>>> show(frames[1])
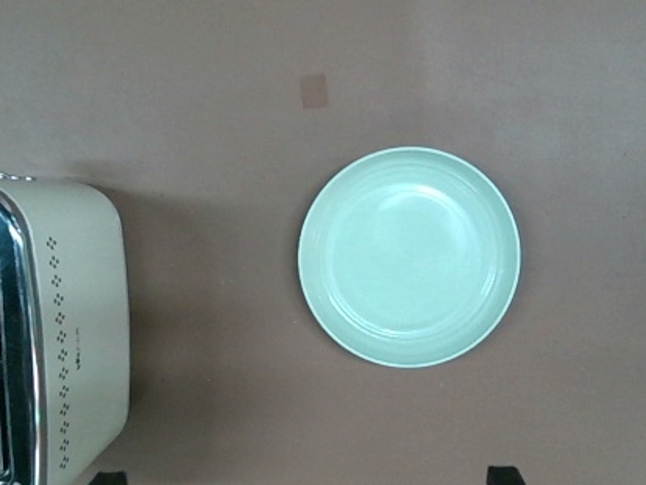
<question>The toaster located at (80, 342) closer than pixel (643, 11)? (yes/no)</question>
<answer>Yes</answer>
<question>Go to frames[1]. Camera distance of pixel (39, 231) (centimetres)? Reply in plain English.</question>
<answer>I'd say 41.4cm.</answer>
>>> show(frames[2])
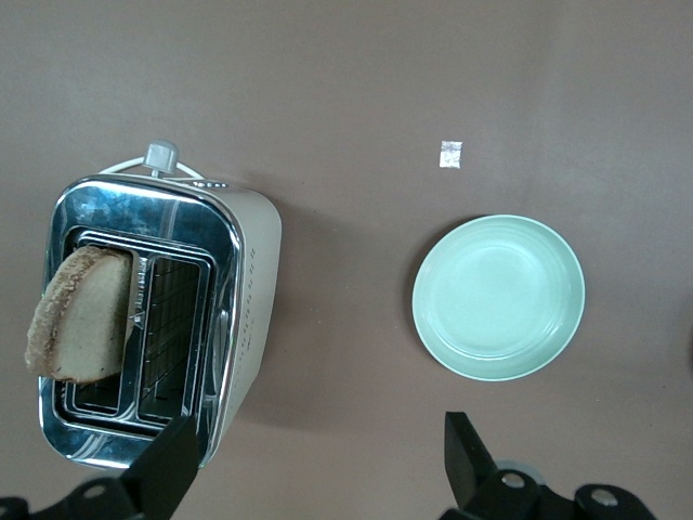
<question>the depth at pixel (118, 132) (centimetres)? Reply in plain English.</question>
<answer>That's 47.7cm.</answer>
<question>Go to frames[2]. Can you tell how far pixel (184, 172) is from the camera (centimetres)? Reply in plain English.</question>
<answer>Close to 48.4cm.</answer>
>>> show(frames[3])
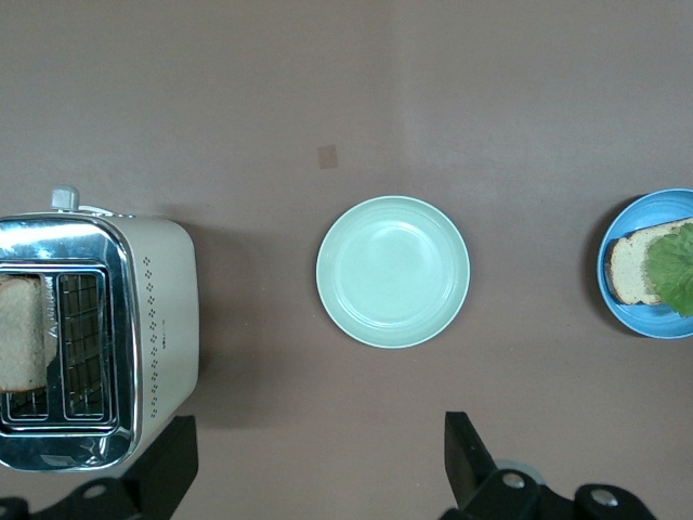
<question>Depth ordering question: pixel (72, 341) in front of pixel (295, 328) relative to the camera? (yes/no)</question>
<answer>Yes</answer>
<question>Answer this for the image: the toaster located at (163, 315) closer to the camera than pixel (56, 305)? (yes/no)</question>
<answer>No</answer>
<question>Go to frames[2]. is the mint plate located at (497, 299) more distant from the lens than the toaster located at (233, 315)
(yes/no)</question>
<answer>Yes</answer>
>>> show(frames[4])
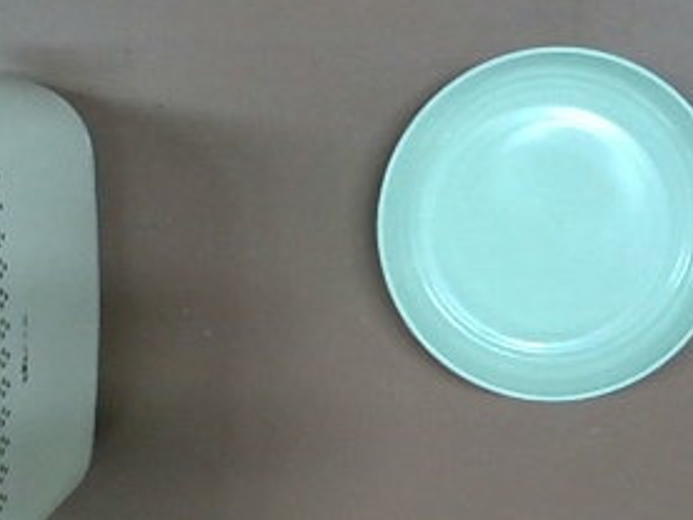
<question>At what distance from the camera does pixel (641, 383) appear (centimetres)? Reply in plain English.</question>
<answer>Maybe 56.6cm.</answer>
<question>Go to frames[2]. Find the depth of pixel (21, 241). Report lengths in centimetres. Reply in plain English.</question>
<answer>50.1cm from the camera.</answer>
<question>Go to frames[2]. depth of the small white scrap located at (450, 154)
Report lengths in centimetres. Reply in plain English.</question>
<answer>Somewhere near 47.8cm.</answer>
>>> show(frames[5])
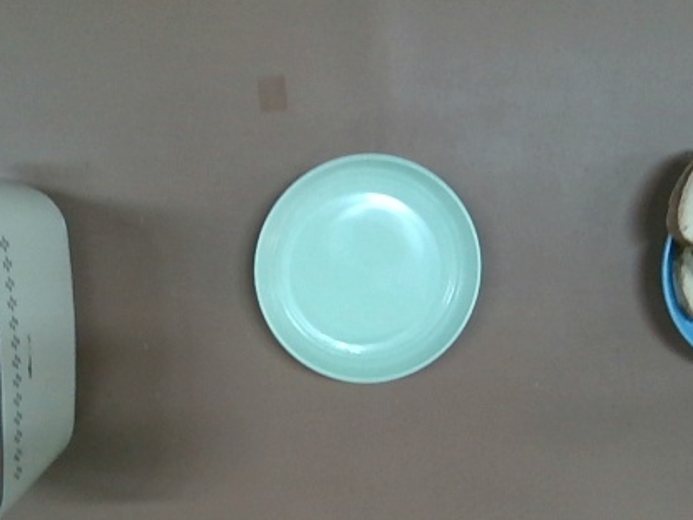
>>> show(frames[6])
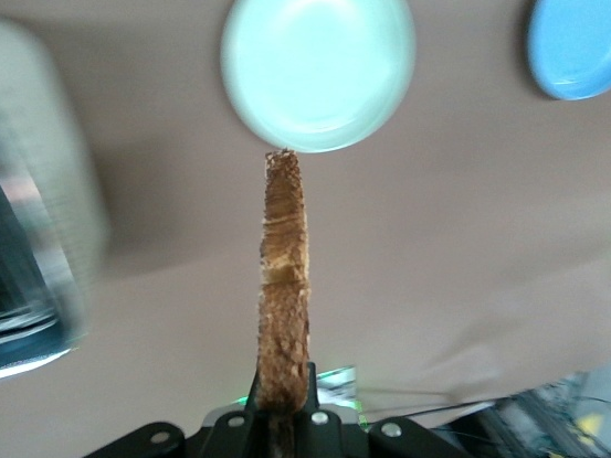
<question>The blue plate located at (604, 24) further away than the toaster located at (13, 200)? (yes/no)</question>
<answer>Yes</answer>
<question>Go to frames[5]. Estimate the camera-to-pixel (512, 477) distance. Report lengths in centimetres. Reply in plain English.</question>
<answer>61.7cm.</answer>
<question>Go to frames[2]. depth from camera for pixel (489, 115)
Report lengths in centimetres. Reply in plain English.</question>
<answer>It's 47.0cm away.</answer>
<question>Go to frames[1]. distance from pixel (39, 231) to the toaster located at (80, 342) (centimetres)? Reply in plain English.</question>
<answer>The distance is about 9.3cm.</answer>
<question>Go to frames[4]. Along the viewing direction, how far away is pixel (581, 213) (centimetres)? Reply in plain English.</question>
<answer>Close to 54.8cm.</answer>
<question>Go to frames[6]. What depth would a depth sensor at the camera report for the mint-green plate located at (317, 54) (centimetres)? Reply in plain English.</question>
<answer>Roughly 46.0cm from the viewpoint.</answer>
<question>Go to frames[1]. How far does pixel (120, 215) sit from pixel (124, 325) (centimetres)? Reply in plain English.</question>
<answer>Looks like 10.2cm.</answer>
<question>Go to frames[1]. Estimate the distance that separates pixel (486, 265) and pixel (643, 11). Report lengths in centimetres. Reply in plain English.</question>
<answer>Just about 27.2cm.</answer>
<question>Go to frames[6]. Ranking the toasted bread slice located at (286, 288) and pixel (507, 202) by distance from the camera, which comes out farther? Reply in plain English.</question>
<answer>I think pixel (507, 202).</answer>
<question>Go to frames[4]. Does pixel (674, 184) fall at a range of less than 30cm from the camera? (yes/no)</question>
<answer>No</answer>
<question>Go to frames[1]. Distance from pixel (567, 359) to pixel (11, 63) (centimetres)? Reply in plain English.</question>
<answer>It's about 58.6cm.</answer>
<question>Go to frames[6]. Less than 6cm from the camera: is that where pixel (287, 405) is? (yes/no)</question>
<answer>No</answer>
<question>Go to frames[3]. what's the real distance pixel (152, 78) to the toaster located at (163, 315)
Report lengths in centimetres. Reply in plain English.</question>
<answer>~31.9cm</answer>
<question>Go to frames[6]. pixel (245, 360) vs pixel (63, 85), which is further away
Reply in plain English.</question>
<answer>I think pixel (245, 360).</answer>
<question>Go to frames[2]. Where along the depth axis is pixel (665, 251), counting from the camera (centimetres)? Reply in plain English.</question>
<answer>Close to 49.5cm.</answer>
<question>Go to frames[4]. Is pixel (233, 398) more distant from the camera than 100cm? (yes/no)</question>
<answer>No</answer>
